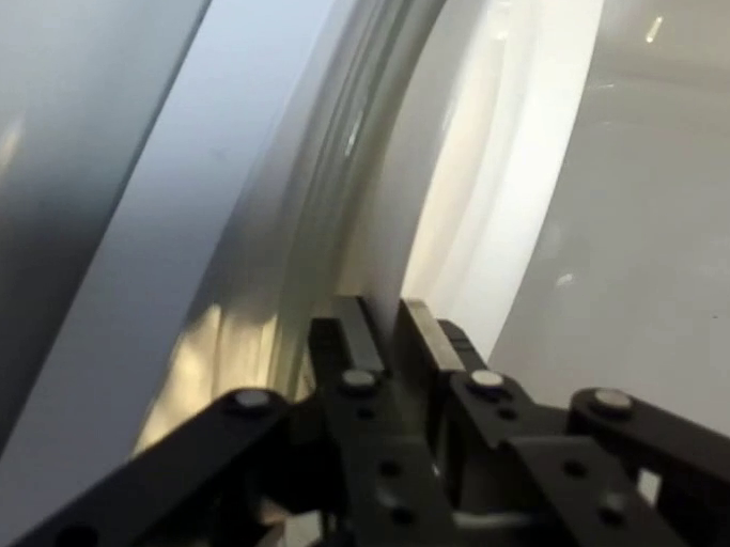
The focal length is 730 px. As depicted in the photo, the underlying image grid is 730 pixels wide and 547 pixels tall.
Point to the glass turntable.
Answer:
(359, 129)

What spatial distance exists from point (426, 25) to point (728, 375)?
27.2 centimetres

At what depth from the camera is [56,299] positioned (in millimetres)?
159

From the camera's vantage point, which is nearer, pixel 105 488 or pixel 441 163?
pixel 105 488

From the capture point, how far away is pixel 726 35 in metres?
0.360

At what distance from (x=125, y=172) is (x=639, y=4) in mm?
279

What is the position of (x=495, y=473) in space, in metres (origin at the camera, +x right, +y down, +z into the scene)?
(0.018, 0.029, 0.111)

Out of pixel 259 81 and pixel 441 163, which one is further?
pixel 441 163

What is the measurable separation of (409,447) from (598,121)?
33.6 cm

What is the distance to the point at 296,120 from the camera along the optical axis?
0.148m

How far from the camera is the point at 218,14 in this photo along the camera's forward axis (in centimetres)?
15.5

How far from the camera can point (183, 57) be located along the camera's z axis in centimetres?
17.4

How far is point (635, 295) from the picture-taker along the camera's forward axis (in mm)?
387

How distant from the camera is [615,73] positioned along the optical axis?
394 millimetres

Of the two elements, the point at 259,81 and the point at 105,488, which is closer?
the point at 105,488

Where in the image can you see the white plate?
(527, 141)

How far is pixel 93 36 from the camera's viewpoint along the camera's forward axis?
0.145 meters

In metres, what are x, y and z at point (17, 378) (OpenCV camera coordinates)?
(-0.078, 0.024, 0.155)

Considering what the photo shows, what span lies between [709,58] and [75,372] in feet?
1.109
